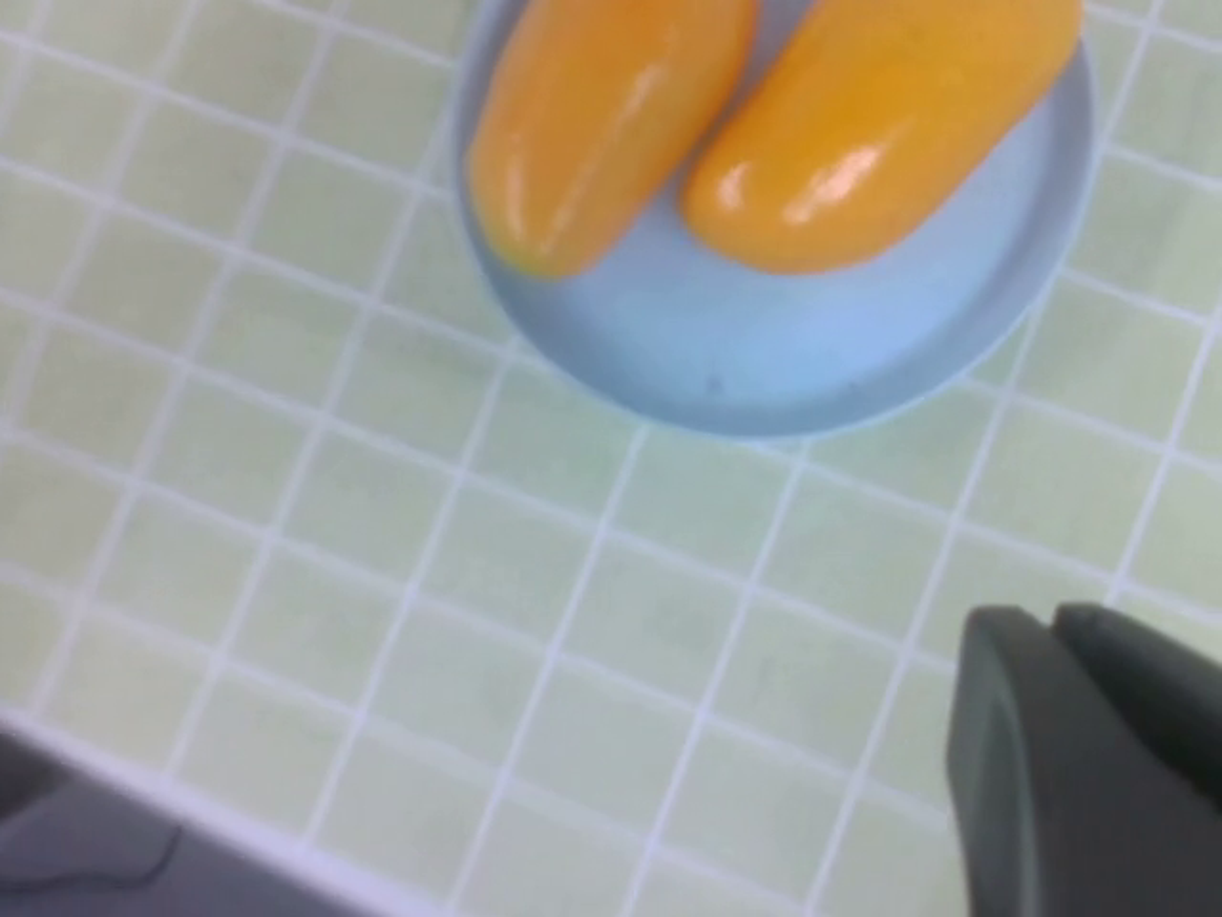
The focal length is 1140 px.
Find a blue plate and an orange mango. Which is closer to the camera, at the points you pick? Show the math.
Blue plate: pixel (697, 342), depth ≈ 35.5 cm
Orange mango: pixel (608, 86), depth ≈ 31.3 cm
Comparison: 31.3 < 35.5
Closer to the camera: orange mango
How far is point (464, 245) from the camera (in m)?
0.353
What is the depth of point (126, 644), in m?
0.356
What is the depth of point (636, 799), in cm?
34.1
